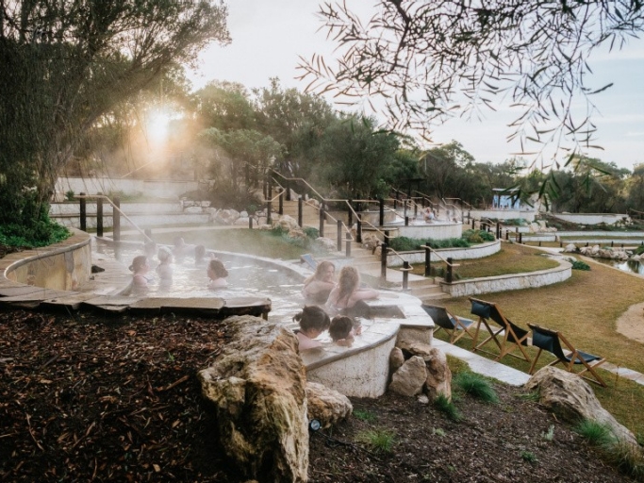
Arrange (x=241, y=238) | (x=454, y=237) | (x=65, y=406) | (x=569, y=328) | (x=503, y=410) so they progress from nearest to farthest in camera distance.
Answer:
(x=65, y=406)
(x=503, y=410)
(x=569, y=328)
(x=241, y=238)
(x=454, y=237)

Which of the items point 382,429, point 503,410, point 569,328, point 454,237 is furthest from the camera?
point 454,237

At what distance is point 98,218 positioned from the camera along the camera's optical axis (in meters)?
13.0

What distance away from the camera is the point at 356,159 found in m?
23.8

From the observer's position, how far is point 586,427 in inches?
157

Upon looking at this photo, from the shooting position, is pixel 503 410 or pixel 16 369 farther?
pixel 503 410

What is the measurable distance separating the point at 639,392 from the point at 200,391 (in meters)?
6.73

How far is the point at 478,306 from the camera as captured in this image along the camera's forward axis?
799 cm

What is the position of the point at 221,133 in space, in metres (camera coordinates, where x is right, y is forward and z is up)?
(-5.46, 23.51, 5.86)

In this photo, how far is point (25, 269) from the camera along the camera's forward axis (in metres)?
5.53

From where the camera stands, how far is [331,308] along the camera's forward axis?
5.92 metres

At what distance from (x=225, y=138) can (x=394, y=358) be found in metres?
20.4

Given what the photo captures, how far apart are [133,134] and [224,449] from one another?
3.13 m

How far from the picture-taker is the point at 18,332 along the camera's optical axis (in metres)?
3.01

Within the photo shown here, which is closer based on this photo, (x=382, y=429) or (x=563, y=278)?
(x=382, y=429)

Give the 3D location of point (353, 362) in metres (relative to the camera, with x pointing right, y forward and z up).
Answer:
(0.29, 3.91, -1.11)

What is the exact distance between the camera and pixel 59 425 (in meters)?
2.13

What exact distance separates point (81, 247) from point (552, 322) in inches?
404

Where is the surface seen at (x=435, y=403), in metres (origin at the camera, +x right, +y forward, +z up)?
(1.05, 3.95, -1.50)

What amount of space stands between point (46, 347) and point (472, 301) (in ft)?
23.7

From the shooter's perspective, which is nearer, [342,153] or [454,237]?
[454,237]

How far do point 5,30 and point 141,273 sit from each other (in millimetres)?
5120

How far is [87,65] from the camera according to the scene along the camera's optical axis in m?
3.39
